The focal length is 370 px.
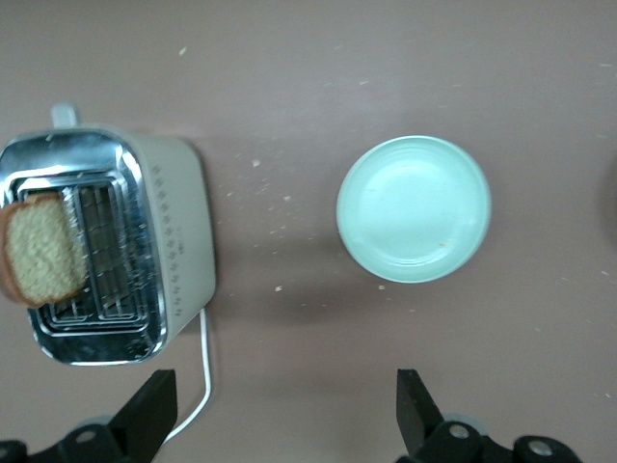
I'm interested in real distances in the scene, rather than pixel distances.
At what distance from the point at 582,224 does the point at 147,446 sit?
23.05 inches

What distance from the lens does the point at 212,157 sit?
52.9 cm

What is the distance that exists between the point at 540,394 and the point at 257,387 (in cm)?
43.5

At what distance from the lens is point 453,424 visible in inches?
4.27

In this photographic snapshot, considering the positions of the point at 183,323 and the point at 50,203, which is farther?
the point at 183,323

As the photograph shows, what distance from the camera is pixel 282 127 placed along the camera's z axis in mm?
514

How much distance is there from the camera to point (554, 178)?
503 millimetres

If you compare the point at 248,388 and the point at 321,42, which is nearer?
the point at 321,42

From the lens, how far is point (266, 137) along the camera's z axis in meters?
0.519

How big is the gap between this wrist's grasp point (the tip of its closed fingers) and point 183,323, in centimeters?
31.0

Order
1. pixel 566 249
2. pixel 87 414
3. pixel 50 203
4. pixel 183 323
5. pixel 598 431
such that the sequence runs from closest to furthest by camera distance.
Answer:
1. pixel 50 203
2. pixel 183 323
3. pixel 566 249
4. pixel 598 431
5. pixel 87 414

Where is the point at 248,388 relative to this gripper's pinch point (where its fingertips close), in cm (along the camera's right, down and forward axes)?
(-9.1, 18.2, 43.1)

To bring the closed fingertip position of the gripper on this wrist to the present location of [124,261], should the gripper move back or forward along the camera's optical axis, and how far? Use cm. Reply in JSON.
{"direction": "forward", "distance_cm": 21.1}

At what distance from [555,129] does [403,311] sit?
321 mm

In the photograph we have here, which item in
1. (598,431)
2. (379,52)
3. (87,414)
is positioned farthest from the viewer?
(87,414)

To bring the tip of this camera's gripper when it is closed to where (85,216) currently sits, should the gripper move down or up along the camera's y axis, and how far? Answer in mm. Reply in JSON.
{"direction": "up", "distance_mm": 81}

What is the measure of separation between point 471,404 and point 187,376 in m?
0.450

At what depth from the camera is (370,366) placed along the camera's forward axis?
22.58 inches

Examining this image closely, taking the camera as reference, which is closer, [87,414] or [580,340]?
[580,340]

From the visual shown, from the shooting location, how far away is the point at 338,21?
1.587 ft

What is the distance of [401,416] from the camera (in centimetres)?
14.2

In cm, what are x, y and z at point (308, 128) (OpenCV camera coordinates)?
(-0.5, -14.6, 51.2)

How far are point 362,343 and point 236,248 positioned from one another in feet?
0.783

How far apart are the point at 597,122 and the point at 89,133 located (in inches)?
23.77

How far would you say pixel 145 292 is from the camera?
0.378 m

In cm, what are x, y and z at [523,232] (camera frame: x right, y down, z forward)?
(29.8, -0.4, 52.0)

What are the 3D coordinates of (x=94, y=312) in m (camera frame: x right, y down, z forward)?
(-0.228, 0.081, 0.391)
